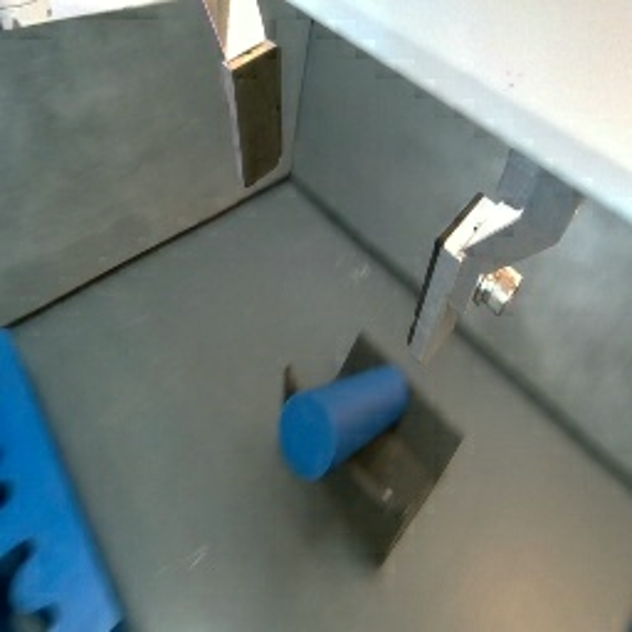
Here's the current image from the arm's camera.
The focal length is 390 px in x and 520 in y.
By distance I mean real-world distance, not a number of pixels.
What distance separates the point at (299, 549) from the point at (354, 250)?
300 mm
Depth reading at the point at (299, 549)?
307 mm
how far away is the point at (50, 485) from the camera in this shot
266 mm
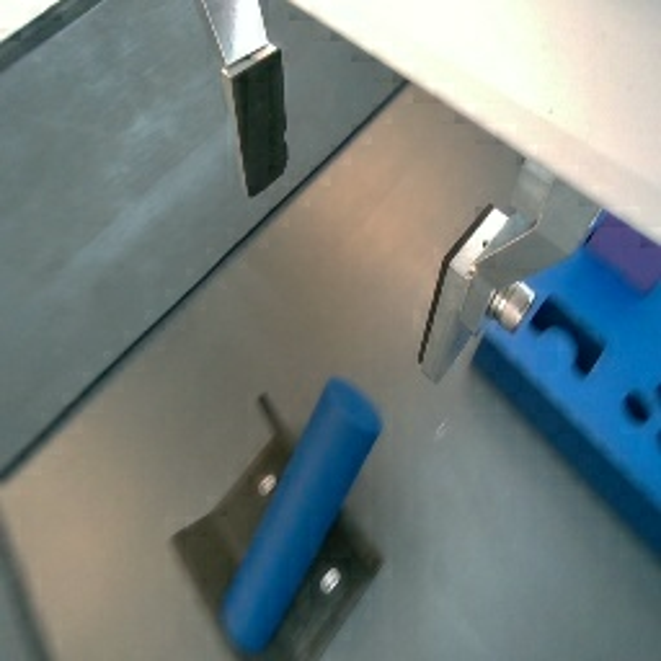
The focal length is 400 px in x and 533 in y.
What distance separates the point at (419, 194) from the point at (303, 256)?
137 mm
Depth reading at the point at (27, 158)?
349 mm
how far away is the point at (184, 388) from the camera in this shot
381 mm
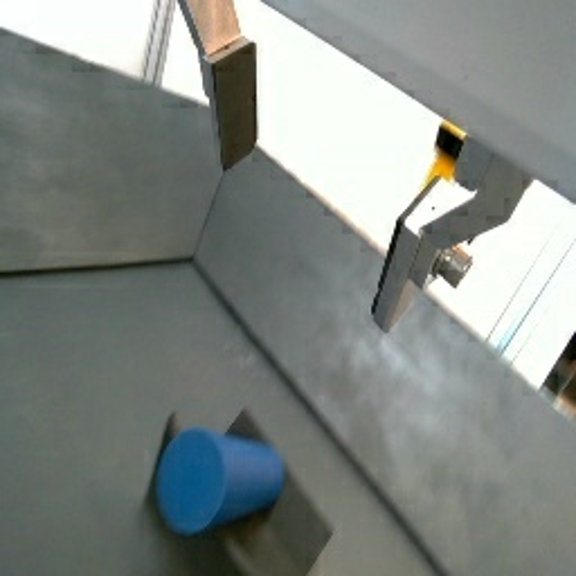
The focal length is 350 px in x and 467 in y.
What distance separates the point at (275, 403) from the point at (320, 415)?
59 mm
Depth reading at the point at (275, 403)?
440 mm
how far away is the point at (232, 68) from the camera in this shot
125 mm
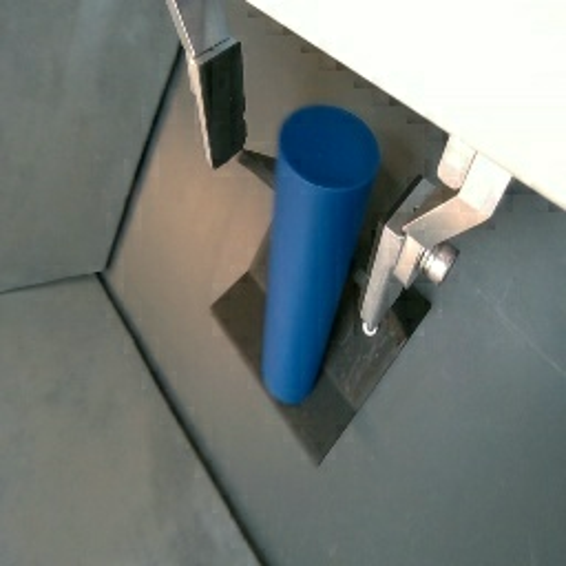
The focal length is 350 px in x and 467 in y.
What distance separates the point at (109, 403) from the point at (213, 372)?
119 mm
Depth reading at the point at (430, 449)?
229 mm
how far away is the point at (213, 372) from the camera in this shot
326 mm
